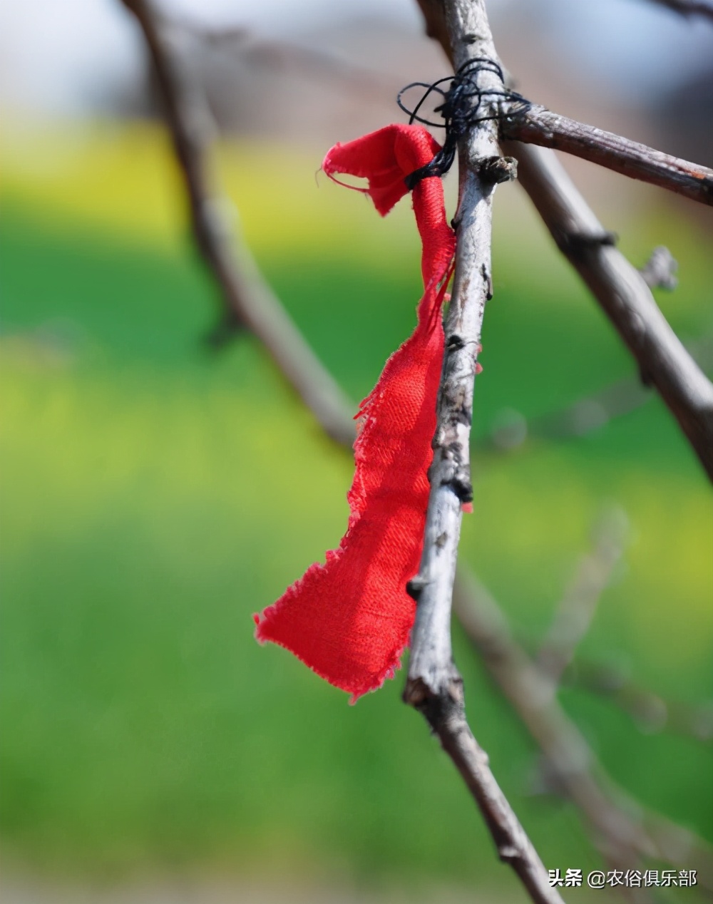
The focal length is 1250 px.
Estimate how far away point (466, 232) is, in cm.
20.4
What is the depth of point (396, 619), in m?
0.227
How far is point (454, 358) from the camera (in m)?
0.192
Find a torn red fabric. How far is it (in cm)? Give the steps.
Position in the image: (386, 450)
Opposite edges: (354, 699), (422, 129)
Size in the image = √((422 - 354)² + (699 - 129)²) = 574 px
Physical size ≈ 10.4 cm
Depth = focal length · physical size / size in the image = 1250 · 10.4 / 574 = 22.6 cm
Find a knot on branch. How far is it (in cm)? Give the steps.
Position in the image: (463, 110)
Opposite edges: (405, 180), (500, 67)
Size in the image = √((500 - 405)² + (180 - 67)²) = 148 px
Physical size ≈ 2.6 cm
Depth = focal length · physical size / size in the image = 1250 · 2.6 / 148 = 22.0 cm
